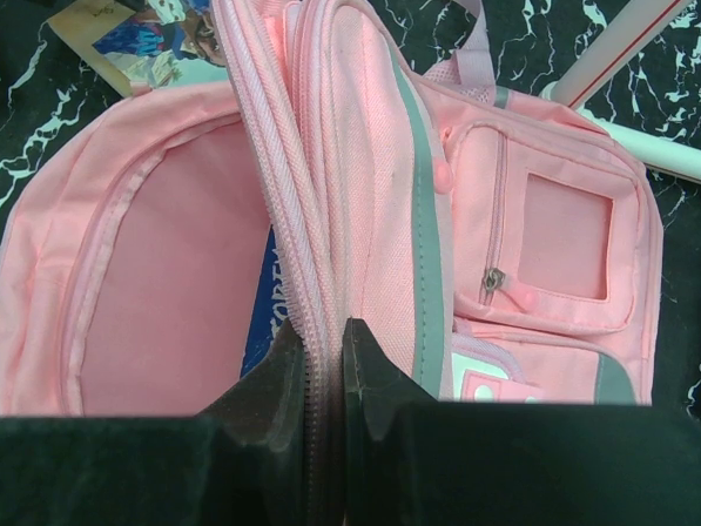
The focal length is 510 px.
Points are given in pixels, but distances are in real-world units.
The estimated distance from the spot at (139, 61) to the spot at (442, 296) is 34 centimetres.
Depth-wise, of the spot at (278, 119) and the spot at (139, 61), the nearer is the spot at (278, 119).
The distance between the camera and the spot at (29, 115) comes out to 40 centimetres.
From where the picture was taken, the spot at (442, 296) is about 20 centimetres away.
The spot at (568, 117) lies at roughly 36 centimetres from the camera.
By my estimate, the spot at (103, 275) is 31 centimetres from the camera.
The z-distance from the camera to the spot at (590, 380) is 32 centimetres.
